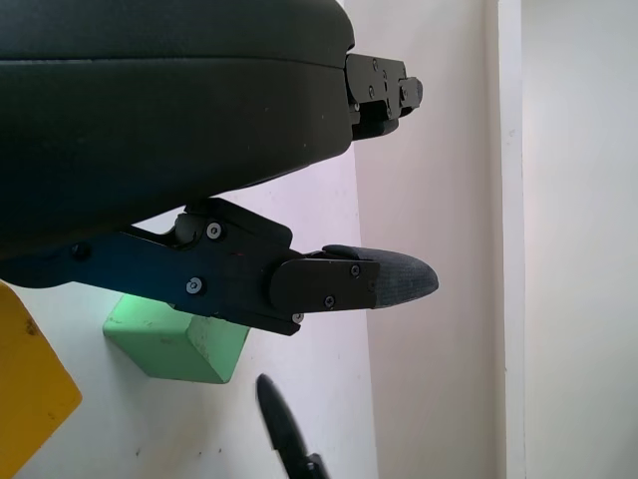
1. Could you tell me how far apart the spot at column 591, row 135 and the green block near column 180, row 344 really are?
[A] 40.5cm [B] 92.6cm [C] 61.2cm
C
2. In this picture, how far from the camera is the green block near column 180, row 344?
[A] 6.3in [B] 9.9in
A
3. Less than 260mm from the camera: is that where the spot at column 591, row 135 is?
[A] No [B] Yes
A
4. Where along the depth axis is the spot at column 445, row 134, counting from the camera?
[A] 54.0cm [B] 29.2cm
A
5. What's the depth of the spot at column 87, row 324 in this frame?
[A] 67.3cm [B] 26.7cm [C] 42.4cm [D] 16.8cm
D
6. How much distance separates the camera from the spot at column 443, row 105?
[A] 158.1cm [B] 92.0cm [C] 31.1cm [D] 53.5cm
D
